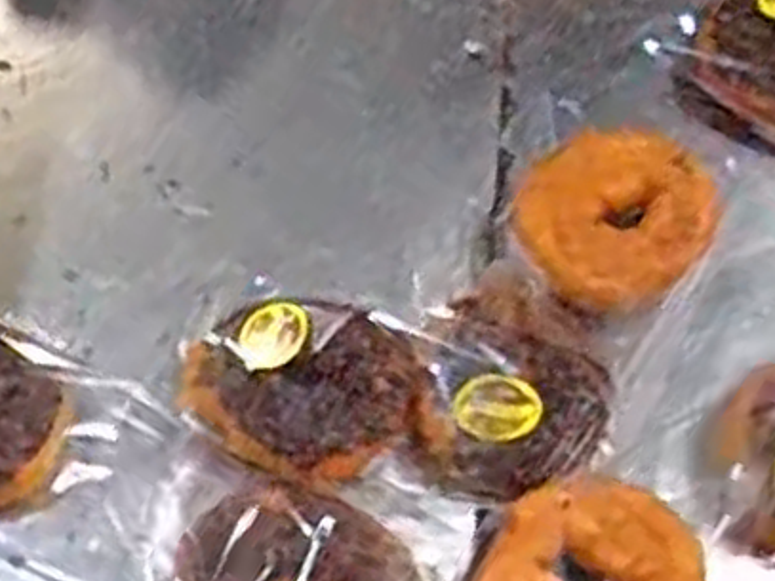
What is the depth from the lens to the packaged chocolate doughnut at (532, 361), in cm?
60.6
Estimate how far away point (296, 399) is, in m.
0.586
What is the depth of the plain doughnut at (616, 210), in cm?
66.2
